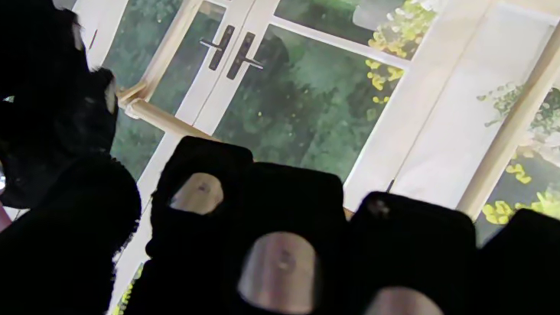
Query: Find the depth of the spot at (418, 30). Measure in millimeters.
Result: Roughly 518 millimeters
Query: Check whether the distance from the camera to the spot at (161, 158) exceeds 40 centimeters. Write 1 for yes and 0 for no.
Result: 1
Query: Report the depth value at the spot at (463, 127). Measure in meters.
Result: Roughly 0.483 meters
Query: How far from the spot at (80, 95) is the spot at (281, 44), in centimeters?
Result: Roughly 47.1 centimeters
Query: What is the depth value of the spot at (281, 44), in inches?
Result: Roughly 23.6 inches
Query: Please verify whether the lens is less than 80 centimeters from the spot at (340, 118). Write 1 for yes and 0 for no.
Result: 1
